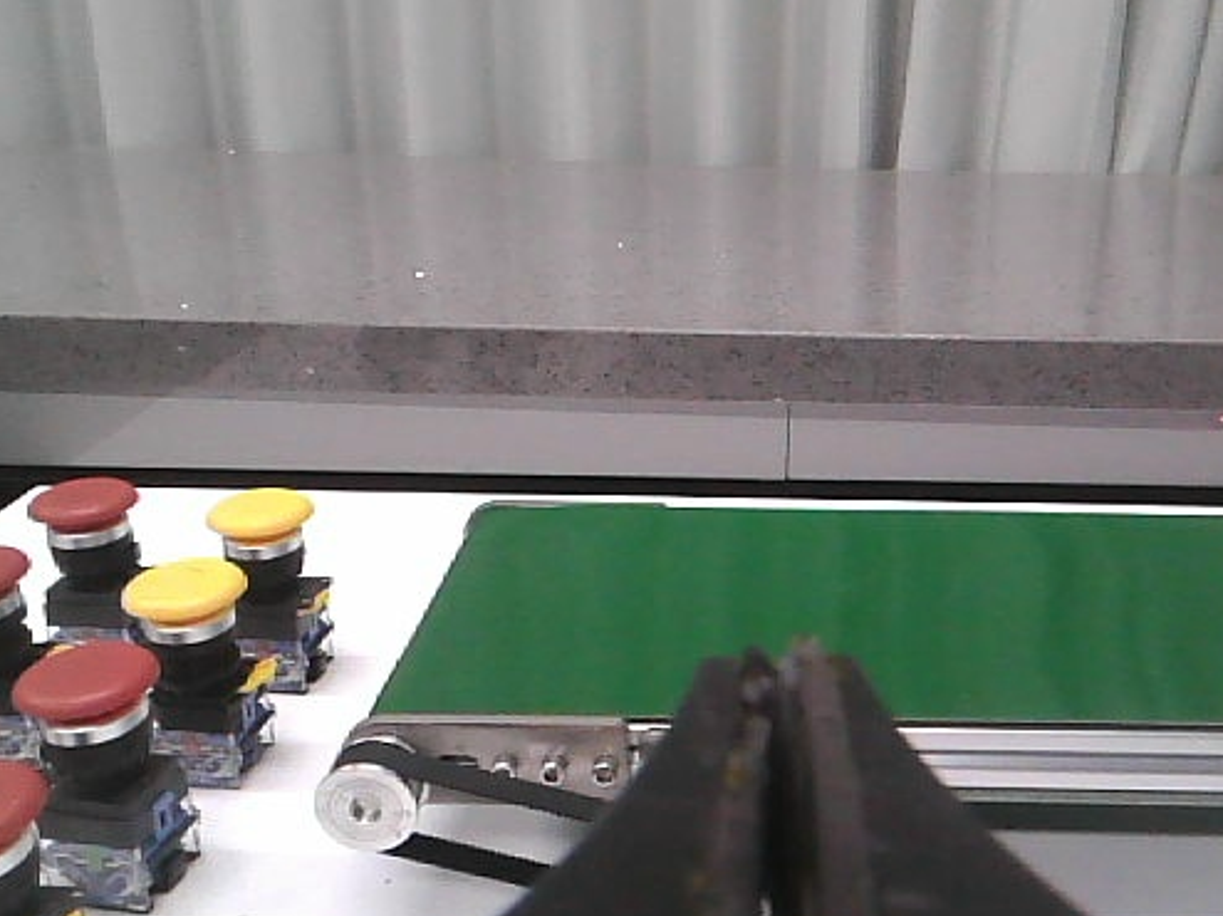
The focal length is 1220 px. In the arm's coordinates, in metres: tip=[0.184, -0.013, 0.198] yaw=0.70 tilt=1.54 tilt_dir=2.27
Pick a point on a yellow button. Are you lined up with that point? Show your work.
Yellow button: pixel (196, 587)
Going straight down, the gripper lands: below the image
Error right in the image ~ -0.184 m
Error up in the image ~ 0.273 m
Image right, in the arm's axes = (cos(yaw), sin(yaw)) = (cos(0.70), sin(0.70)) = (0.765, 0.644)
Image up, in the arm's axes = (-sin(yaw), cos(yaw)) = (-0.644, 0.765)
Move = error right * image right + error up * image up = -0.184 * (0.765, 0.644) + 0.273 * (-0.644, 0.765) = (-0.317, 0.090) m
Target = tip + move = (0.184, -0.013) + (-0.317, 0.090) = (-0.133, 0.077) m
Length of the move = sqrt((-0.317)**2 + 0.090**2) = 0.330 m
Lined up (within 0.02 m)? 0.330 >= 0.02, so no
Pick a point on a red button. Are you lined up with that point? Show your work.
Red button: pixel (87, 684)
Going straight down, the gripper lands: below the image
Error right in the image ~ -0.189 m
Error up in the image ~ 0.212 m
Image right, in the arm's axes = (cos(yaw), sin(yaw)) = (cos(0.70), sin(0.70)) = (0.765, 0.644)
Image up, in the arm's axes = (-sin(yaw), cos(yaw)) = (-0.644, 0.765)
Move = error right * image right + error up * image up = -0.189 * (0.765, 0.644) + 0.212 * (-0.644, 0.765) = (-0.281, 0.040) m
Target = tip + move = (0.184, -0.013) + (-0.281, 0.040) = (-0.097, 0.027) m
Length of the move = sqrt((-0.281)**2 + 0.040**2) = 0.284 m
Lined up (within 0.02 m)? 0.284 >= 0.02, so no
